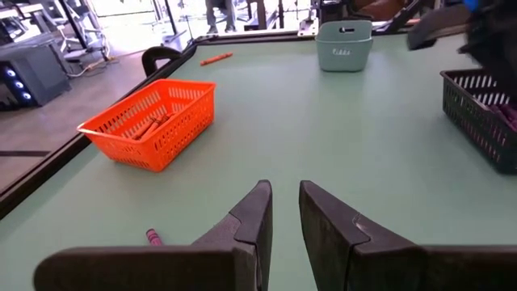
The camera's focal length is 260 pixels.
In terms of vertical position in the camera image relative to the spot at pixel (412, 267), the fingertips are further up.
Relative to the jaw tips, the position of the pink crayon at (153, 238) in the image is lower.
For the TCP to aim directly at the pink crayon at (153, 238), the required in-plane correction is 0.116 metres left and 0.115 metres down.
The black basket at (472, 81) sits 0.342 metres from the camera.
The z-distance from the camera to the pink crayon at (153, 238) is 0.255 metres.
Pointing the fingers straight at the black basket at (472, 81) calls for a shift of 0.269 metres right and 0.021 metres up.
